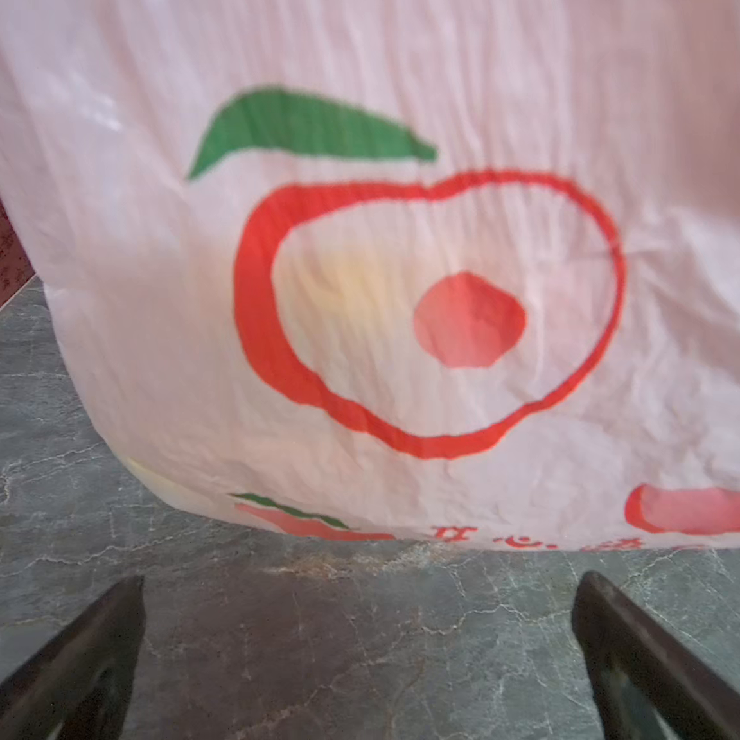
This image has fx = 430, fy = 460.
offset from gripper axis to the glossy plastic bag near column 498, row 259	right 0.020 meters and up 0.071 meters
